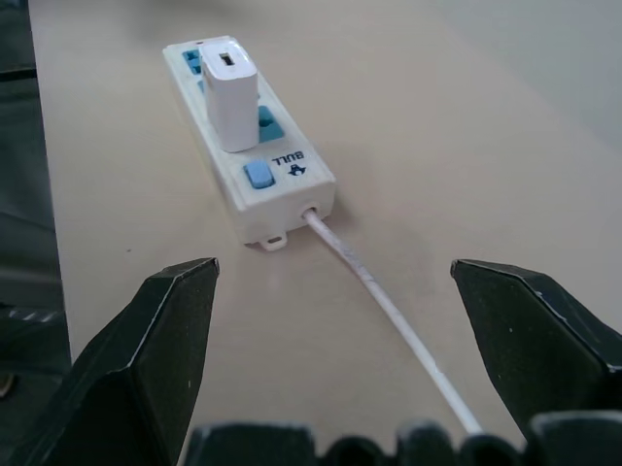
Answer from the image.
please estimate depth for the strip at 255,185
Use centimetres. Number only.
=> 20
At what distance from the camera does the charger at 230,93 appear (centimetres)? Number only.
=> 19
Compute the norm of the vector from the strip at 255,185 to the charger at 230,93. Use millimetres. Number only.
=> 47
